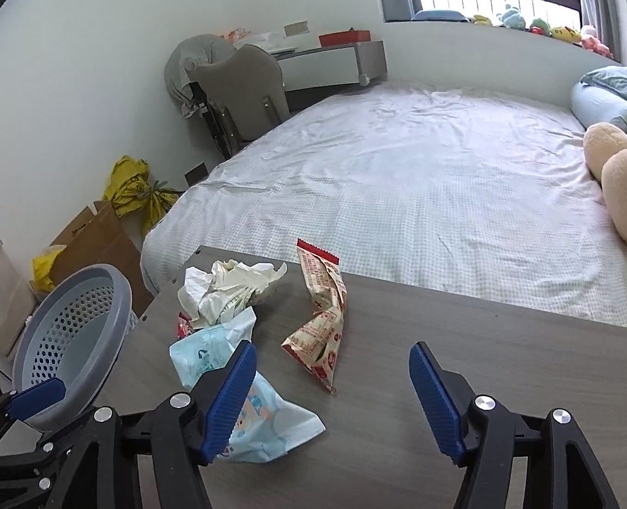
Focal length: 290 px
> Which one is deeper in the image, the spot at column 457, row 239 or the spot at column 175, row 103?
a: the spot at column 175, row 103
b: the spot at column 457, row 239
a
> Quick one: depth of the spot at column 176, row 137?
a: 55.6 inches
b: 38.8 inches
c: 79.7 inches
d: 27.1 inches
a
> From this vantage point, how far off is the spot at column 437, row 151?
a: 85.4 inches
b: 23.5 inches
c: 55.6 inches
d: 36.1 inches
b
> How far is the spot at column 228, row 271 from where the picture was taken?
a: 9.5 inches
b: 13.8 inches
a
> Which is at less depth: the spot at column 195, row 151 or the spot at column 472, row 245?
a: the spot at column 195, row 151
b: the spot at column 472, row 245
b
